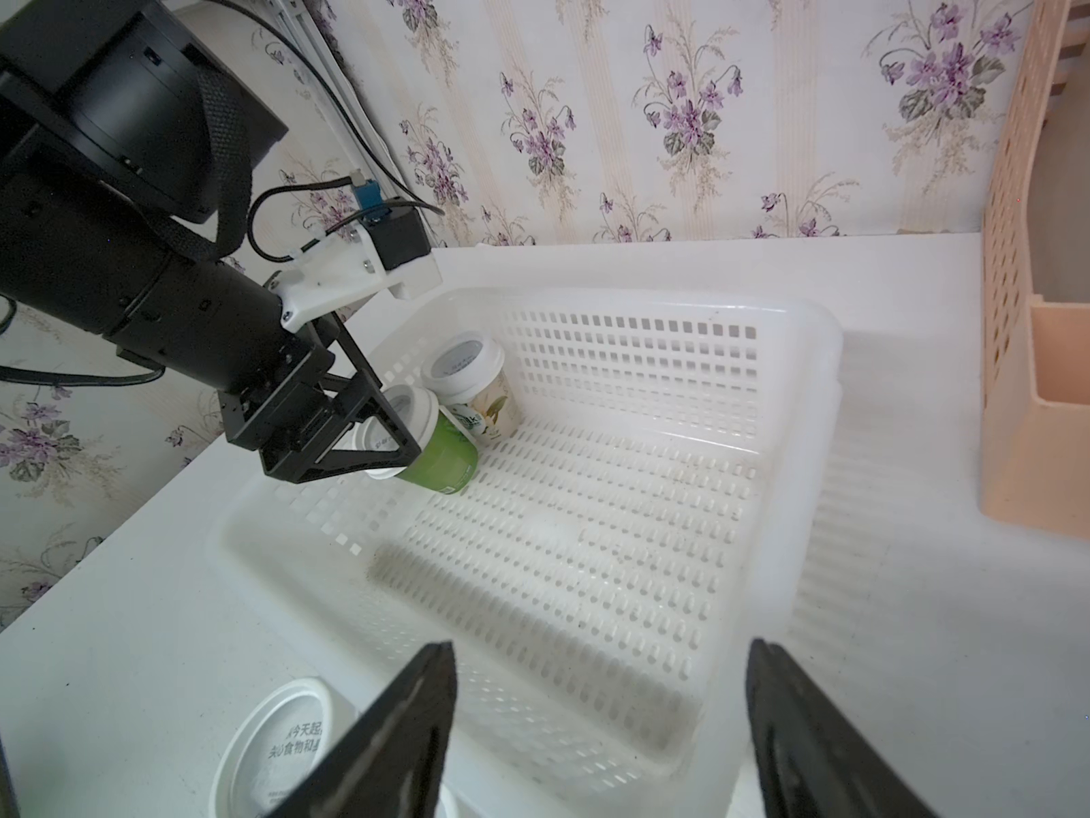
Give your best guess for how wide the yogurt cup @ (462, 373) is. Roughly 5.8 centimetres.
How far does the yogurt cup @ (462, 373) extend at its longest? Roughly 9.5 centimetres.
